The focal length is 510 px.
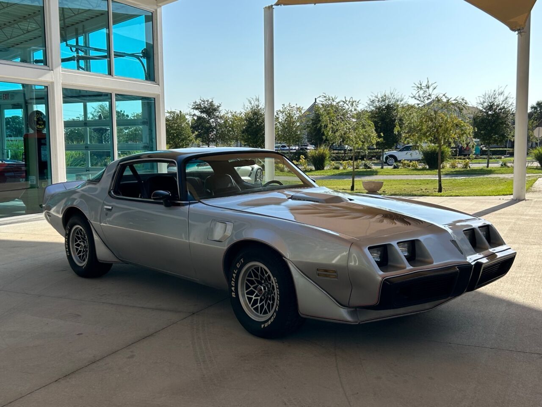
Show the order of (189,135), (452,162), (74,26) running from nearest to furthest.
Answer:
(74,26) < (452,162) < (189,135)

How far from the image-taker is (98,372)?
3.27 m

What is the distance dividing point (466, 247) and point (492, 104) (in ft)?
105

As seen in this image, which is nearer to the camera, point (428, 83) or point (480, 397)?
point (480, 397)

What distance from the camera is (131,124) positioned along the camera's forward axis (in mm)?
12875

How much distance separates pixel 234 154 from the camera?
5039 millimetres

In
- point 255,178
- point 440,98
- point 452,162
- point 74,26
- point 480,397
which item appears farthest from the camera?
point 452,162

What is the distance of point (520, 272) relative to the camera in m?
5.58

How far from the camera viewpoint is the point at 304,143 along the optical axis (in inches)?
2349

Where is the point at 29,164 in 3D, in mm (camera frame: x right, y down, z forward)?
(-4996, -810, 10594)

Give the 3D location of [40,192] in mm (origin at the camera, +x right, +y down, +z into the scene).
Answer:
(-4903, -239, 10914)

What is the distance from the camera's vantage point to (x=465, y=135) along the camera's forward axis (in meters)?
17.2

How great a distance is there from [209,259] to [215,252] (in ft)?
0.35

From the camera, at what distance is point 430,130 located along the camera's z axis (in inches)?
674

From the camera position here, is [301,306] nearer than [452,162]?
Yes

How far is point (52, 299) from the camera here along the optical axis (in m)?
4.93

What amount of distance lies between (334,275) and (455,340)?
1152mm

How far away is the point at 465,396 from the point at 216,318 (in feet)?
6.90

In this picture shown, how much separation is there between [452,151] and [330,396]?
126 feet

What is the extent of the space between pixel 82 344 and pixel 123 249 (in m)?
1.41

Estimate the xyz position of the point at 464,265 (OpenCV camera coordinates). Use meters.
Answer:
(1.31, 0.42, 3.48)

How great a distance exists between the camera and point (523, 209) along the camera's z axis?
10.5m

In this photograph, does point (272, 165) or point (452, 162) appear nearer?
point (272, 165)
